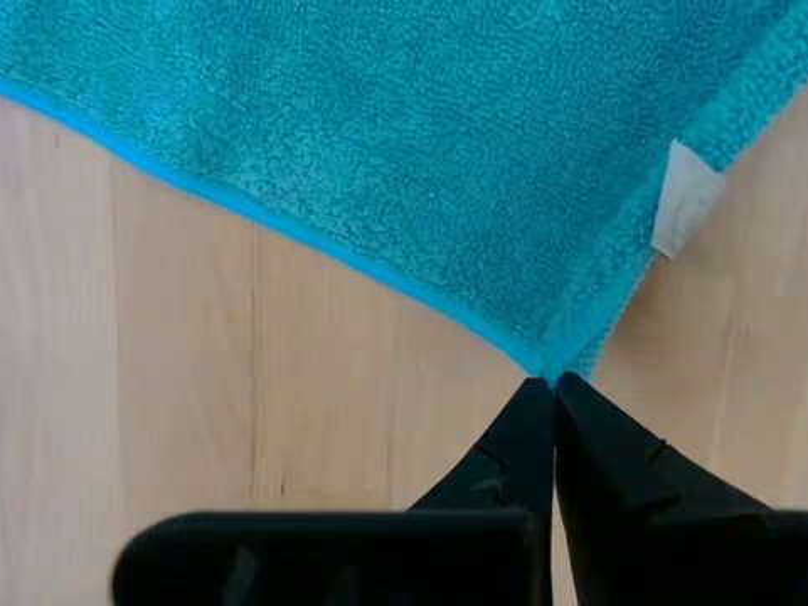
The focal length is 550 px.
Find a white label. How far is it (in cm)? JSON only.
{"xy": [685, 196], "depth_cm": 13.5}
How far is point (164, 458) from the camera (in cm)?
17.3
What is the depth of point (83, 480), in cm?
17.8
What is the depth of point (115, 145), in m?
0.154
